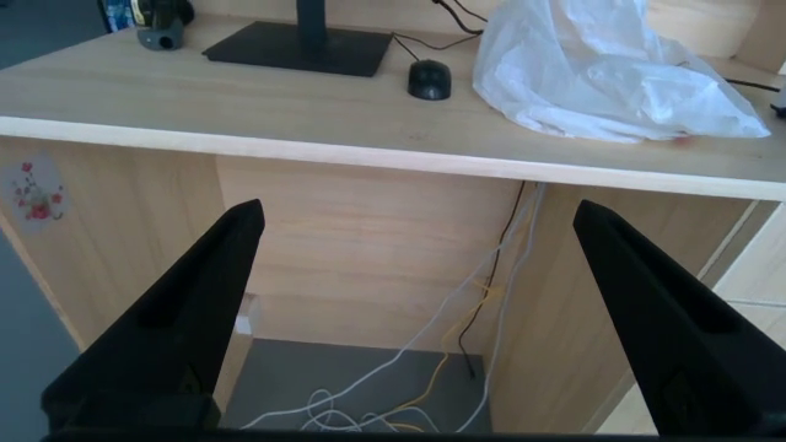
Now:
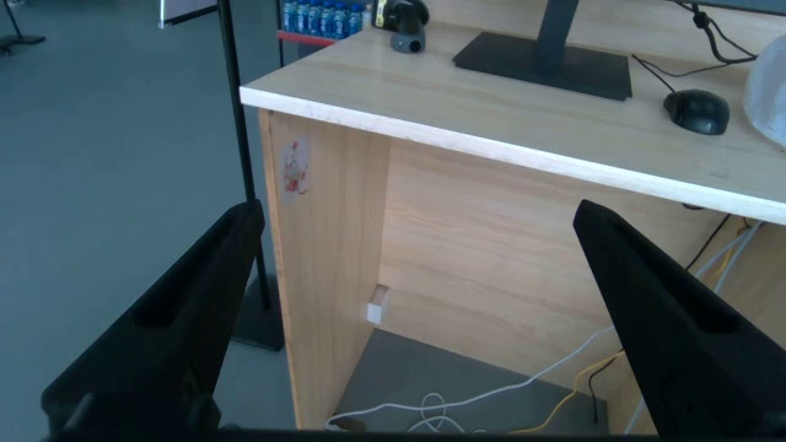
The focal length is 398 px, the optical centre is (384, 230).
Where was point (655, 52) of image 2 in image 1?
[429, 29]
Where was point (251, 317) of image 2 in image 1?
hidden
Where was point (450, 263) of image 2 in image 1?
[306, 258]
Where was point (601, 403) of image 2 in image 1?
[475, 358]
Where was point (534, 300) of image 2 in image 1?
[394, 277]
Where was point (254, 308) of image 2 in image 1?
hidden
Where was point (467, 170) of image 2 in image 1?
[295, 163]
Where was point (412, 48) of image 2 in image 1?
[163, 44]
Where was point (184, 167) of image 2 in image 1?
hidden
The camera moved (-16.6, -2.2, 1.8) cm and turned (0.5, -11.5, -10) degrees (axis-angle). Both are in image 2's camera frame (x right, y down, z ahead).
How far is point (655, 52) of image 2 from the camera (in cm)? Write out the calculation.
In image 1: (429, 29)
Lens distortion: too large to triangulate
Depth ≈ 61.3 cm
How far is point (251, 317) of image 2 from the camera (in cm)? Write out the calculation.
In image 1: hidden, so can't triangulate
Depth ≈ 118.3 cm
